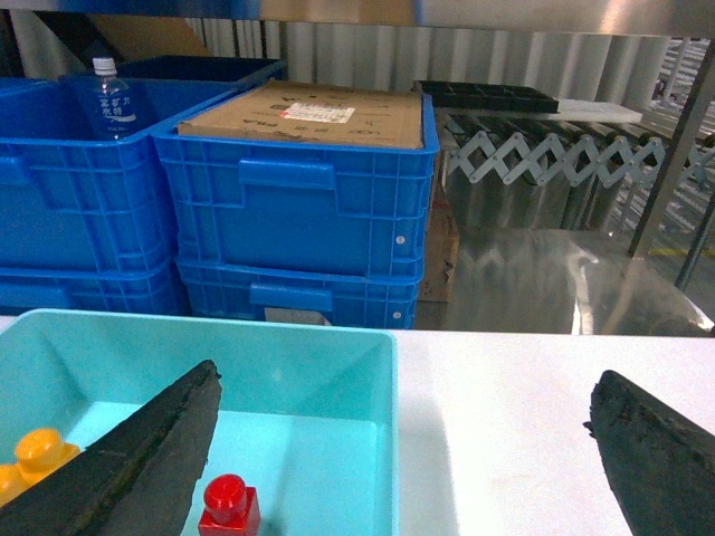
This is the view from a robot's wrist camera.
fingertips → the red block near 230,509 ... 23.8 centimetres
